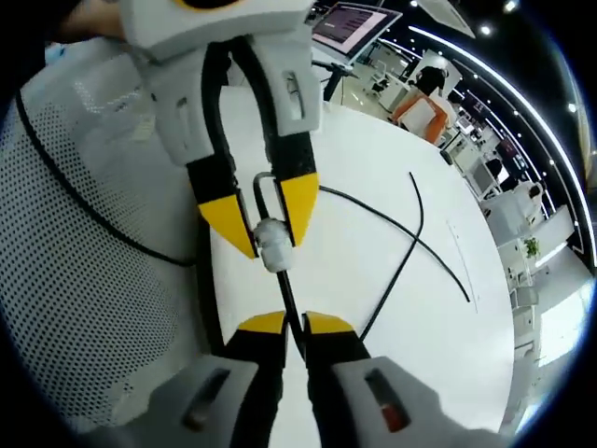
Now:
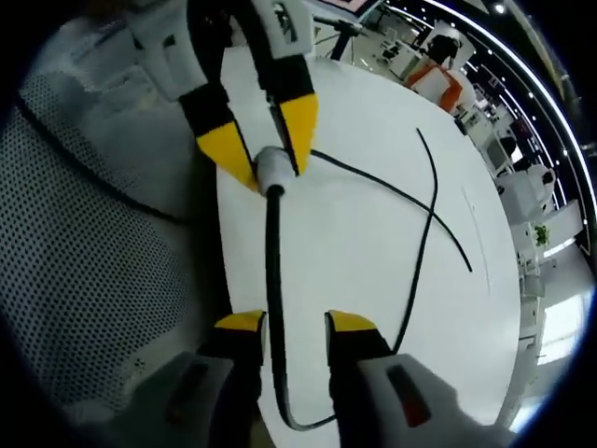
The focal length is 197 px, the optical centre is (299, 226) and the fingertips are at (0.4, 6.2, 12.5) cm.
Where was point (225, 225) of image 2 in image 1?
[217, 270]
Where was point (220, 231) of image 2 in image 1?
[213, 275]
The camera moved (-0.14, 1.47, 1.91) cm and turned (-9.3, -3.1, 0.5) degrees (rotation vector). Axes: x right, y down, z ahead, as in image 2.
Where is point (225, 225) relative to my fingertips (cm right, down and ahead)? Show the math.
In image 1: (217, 270)
Lens distortion: too large to triangulate
Estimated depth: about 18.6 cm
Right of the camera: about -7.3 cm
Down from the camera: about -0.1 cm
Offset = (right, down, depth) - fingertips = (-7.3, -0.1, 18.6) - (0.4, 6.2, 12.5) = (-7.7, -6.3, 6.1) cm
Between the fingers? no
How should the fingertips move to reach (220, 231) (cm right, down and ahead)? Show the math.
In image 1: (213, 275)
Lens distortion: too large to triangulate
Estimated depth: about 18.3 cm
Right of the camera: about -7.7 cm
Down from the camera: about 0.4 cm
Offset = (right, down, depth) - fingertips = (-7.7, 0.4, 18.3) - (0.4, 6.2, 12.5) = (-8.1, -5.8, 5.8) cm
Between the fingers? no
